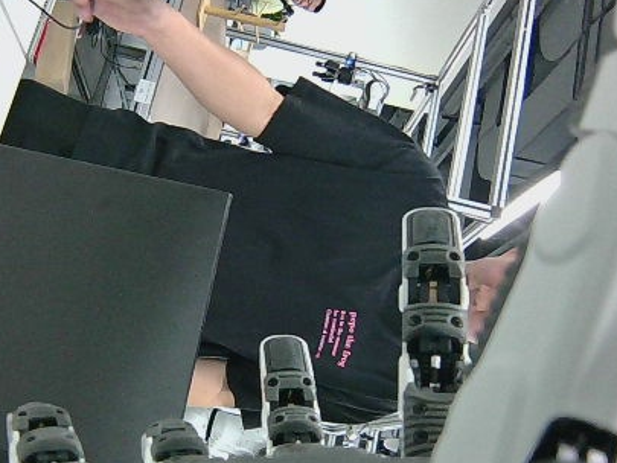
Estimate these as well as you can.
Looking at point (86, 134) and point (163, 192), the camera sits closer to point (163, 192).
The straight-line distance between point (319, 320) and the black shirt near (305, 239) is 13.5 cm.
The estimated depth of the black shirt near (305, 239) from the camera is 117.1 cm.
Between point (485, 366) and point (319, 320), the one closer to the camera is point (485, 366).
